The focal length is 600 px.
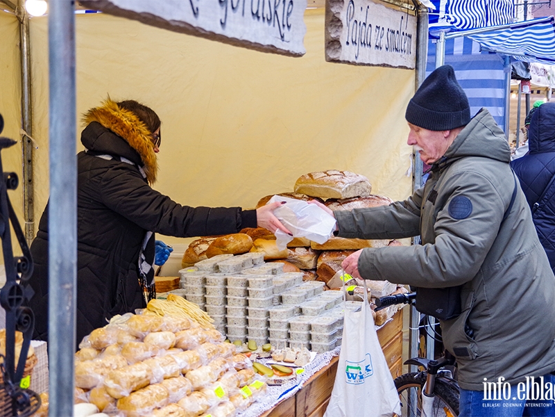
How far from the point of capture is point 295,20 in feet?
7.96

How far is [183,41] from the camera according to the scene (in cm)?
519

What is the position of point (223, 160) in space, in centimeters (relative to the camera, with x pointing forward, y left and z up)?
(540, 49, 44)

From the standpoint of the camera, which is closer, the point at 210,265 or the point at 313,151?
the point at 210,265

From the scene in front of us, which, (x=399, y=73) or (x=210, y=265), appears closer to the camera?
(x=210, y=265)

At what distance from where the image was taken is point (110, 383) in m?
2.17

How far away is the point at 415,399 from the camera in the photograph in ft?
13.1

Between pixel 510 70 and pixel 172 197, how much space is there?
4857mm

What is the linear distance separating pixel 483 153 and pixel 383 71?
2297 millimetres

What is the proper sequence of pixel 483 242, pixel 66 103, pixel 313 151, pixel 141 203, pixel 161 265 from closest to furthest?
pixel 66 103
pixel 483 242
pixel 141 203
pixel 161 265
pixel 313 151

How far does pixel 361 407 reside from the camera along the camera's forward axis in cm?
306

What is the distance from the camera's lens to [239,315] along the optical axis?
336 cm

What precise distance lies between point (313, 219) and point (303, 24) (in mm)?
1180

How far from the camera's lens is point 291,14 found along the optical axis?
2.38 metres

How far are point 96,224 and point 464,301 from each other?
6.22 ft

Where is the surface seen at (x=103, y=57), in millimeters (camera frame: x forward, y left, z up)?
(5152, 1507, 1304)

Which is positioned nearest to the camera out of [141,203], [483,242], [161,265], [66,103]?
[66,103]

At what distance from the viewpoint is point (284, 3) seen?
2.31 meters

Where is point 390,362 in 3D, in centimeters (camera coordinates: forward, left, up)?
(436, -83, -113)

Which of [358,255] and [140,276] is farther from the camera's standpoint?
[140,276]

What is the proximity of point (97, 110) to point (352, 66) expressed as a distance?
2440mm

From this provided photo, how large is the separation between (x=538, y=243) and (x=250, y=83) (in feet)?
10.5

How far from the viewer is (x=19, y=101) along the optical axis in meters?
5.08
